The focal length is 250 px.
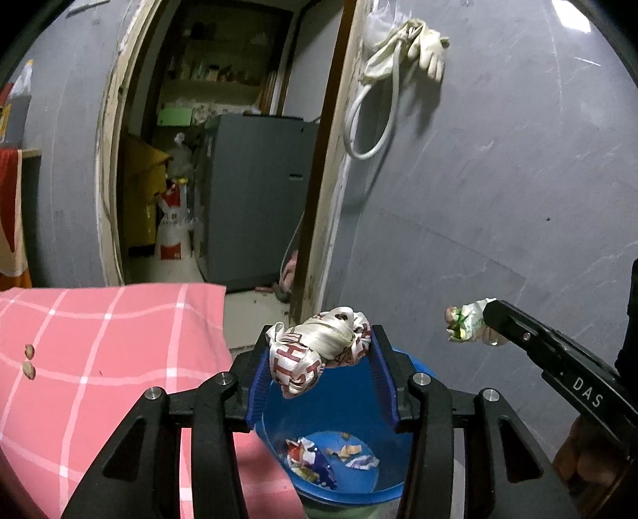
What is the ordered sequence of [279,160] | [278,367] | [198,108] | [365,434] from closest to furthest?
[278,367]
[365,434]
[279,160]
[198,108]

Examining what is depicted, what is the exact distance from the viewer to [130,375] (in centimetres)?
15.2

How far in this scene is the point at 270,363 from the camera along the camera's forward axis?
3.69 inches

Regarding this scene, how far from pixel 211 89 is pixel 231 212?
1215mm

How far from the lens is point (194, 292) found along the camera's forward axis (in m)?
0.286

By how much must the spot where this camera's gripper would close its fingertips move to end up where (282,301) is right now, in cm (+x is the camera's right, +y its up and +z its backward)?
(-18.7, -12.4, -107.3)

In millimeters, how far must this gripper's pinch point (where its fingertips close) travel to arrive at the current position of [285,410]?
313

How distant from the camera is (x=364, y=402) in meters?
0.405

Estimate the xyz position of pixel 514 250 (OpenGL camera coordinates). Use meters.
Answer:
(0.427, 0.040, -0.416)

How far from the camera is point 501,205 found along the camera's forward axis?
1.409ft

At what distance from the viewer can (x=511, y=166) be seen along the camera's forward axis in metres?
0.388

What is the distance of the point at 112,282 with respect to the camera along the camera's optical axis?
1.701ft

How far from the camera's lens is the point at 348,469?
14.63 inches

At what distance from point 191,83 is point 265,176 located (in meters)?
1.189

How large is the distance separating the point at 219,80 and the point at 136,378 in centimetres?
198.0

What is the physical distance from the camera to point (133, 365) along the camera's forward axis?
16.2cm

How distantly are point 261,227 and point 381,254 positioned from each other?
578mm

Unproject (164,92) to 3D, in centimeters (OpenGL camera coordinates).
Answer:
(-110.1, 124.8, -111.5)

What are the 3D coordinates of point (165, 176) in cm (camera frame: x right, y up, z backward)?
(-95.0, 56.6, -120.5)

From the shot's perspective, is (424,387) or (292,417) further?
(292,417)

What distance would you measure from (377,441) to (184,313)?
1.439 feet

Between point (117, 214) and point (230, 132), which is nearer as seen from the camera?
point (117, 214)

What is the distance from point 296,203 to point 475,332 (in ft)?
3.573

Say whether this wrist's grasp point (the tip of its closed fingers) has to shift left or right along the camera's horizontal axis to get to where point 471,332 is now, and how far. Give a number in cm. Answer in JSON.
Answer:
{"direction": "right", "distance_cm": 9.5}

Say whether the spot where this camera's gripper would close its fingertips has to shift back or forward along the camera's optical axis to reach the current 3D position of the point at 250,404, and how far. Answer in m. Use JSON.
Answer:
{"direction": "back", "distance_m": 0.064}

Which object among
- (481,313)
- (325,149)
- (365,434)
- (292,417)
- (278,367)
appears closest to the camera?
(278,367)

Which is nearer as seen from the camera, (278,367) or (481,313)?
(278,367)
